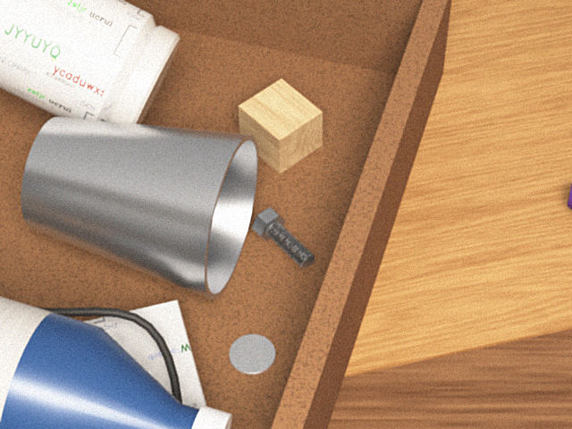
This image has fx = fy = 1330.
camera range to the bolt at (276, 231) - 73.6 centimeters
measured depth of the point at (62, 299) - 72.2 centimeters
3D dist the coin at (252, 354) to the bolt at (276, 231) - 7.6 centimeters
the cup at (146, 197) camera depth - 66.8 centimeters
